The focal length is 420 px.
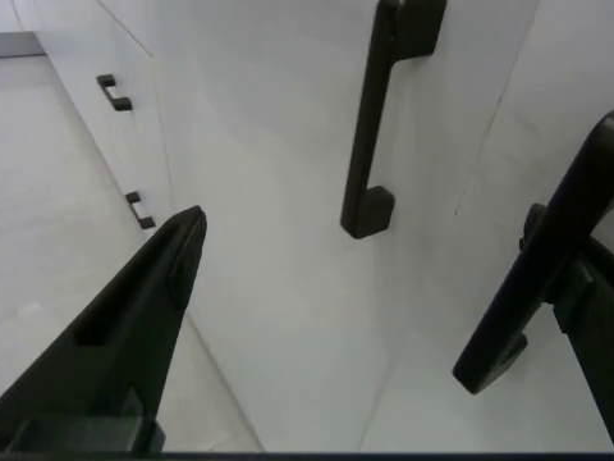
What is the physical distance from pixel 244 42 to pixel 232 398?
61.1cm

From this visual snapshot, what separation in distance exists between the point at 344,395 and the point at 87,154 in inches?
44.52

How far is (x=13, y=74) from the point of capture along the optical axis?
4.736ft

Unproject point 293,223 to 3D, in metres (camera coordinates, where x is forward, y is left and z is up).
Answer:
(0.238, 0.008, 0.004)

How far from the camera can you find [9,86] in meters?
1.390

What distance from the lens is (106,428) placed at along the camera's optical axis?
0.204 feet

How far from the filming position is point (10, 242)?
923 millimetres

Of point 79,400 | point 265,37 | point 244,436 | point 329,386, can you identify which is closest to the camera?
point 79,400

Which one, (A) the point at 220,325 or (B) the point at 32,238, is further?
(B) the point at 32,238

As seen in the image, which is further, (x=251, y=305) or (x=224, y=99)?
(x=251, y=305)

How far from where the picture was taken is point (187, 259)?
10.7 centimetres

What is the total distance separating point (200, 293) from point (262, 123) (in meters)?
0.390

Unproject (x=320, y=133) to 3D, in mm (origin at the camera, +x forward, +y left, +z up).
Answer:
(184, -6, 43)

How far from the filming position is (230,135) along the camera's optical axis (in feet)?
0.939

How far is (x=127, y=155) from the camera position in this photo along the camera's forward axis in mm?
757

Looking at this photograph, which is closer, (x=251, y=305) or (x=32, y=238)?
(x=251, y=305)

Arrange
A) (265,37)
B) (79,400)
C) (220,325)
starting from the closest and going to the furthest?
(79,400), (265,37), (220,325)

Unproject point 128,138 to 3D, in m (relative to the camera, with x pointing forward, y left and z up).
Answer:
(0.692, 0.287, 0.147)

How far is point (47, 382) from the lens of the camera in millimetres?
69

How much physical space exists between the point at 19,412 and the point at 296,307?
0.213m

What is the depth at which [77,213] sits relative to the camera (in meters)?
0.993

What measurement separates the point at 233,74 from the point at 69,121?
1222 mm

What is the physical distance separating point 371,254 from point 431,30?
0.303ft
